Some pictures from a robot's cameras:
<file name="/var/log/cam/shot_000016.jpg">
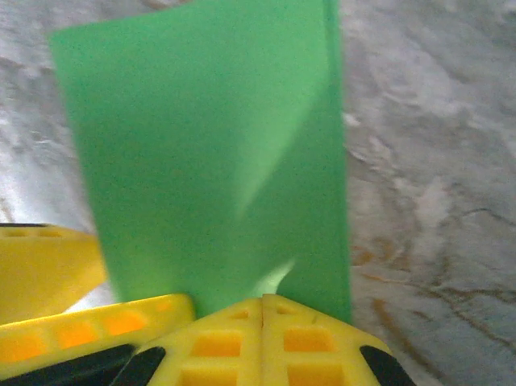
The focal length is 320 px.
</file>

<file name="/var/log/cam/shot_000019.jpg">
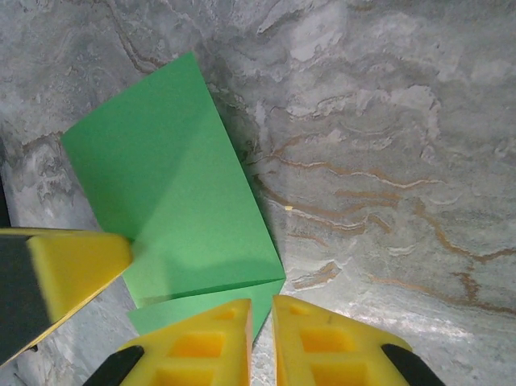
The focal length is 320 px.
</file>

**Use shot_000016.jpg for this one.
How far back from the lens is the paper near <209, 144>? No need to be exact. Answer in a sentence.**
The distance between the lens and the paper near <209, 144> is 0.09 metres.

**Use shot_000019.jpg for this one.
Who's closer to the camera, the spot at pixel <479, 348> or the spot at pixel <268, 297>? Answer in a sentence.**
Out of the spot at pixel <479, 348> and the spot at pixel <268, 297>, closest to the camera is the spot at pixel <479, 348>.

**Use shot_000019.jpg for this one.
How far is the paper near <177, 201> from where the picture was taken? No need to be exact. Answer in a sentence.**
The paper near <177, 201> has a depth from the camera of 0.14 metres.

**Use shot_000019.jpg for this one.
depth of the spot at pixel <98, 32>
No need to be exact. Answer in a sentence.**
The range from the camera to the spot at pixel <98, 32> is 0.21 metres.

